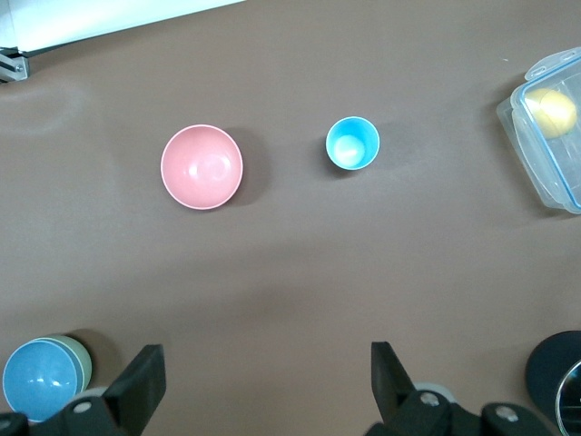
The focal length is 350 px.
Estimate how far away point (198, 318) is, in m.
0.629
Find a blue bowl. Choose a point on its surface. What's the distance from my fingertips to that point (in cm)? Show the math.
Where the fingertips would meet: pixel (269, 347), depth ~ 16.4 cm
Blue bowl: pixel (354, 138), depth ~ 58.0 cm
Forward = object depth - fingertip depth = 58.0 - 16.4 = 41.6 cm
Right of the fingertips ~ 11.3 cm
Down from the fingertips ~ -19.3 cm
Total distance = sqrt(forward**2 + right**2 + down**2) = sqrt(41.6**2 + 11.3**2 + (-19.3)**2) = 47.2 cm
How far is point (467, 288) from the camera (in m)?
0.583
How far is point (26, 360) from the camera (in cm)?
60.9
